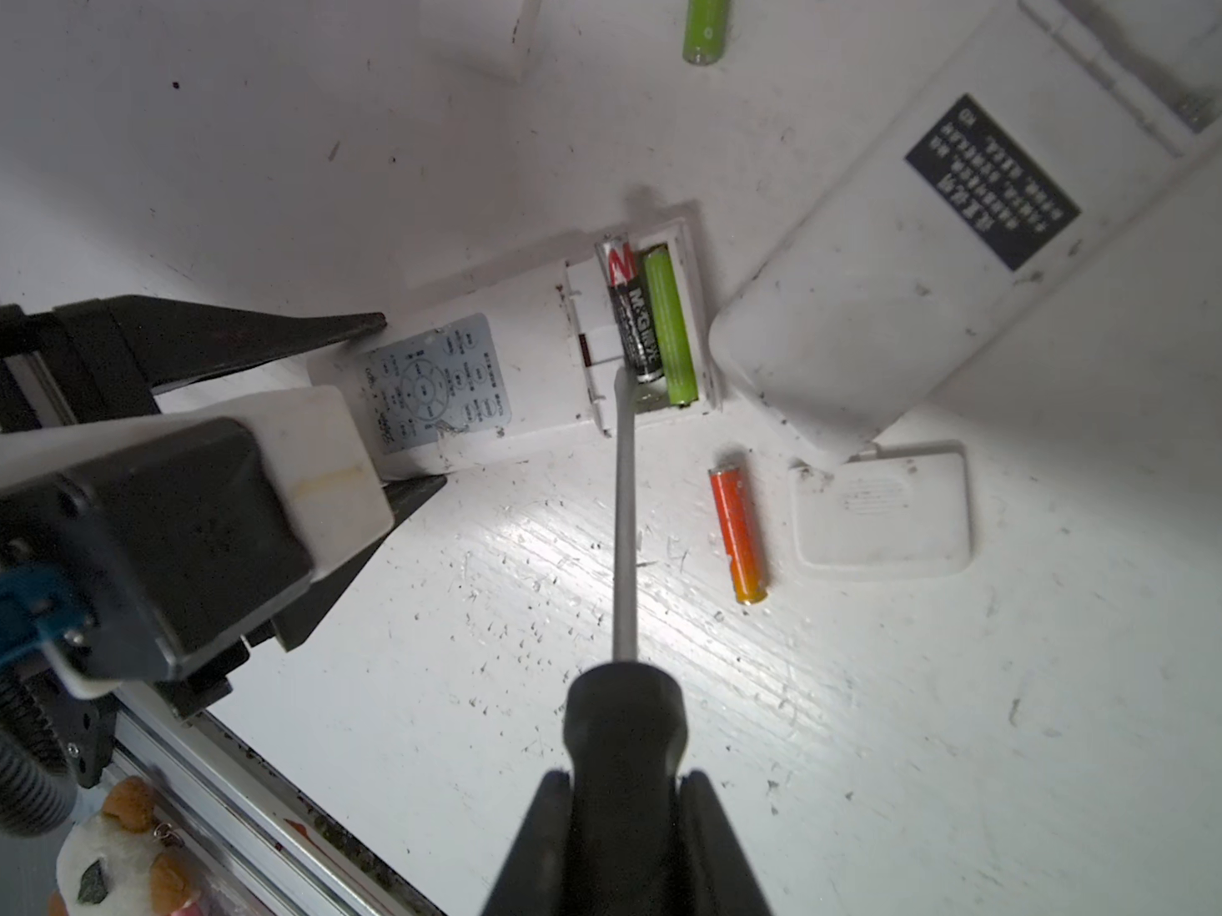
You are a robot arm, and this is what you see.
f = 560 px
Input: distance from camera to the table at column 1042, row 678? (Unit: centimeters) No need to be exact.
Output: I'd say 16 centimeters.
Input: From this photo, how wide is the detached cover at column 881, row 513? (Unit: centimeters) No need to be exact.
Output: Maybe 3 centimeters.
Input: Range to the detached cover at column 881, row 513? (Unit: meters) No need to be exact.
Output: That's 0.17 meters.
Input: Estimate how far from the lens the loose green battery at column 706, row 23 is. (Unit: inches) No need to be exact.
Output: The loose green battery at column 706, row 23 sits about 6 inches away.
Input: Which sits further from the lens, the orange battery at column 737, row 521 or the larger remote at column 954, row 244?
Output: The more distant is the orange battery.
